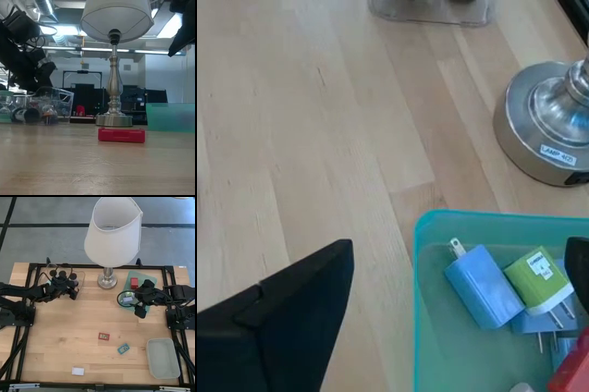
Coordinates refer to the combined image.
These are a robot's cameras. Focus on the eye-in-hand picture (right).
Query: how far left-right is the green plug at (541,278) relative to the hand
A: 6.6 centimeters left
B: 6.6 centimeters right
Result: B: 6.6 centimeters right
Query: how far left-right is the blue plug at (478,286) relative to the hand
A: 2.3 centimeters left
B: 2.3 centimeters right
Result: B: 2.3 centimeters right
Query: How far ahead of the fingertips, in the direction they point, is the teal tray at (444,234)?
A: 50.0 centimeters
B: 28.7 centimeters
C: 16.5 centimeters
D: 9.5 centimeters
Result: C: 16.5 centimeters
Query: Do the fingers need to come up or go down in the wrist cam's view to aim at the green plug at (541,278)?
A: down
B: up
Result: A: down
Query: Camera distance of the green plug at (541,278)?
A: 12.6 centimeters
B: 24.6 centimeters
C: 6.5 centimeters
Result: B: 24.6 centimeters
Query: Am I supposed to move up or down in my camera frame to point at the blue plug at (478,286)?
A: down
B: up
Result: A: down
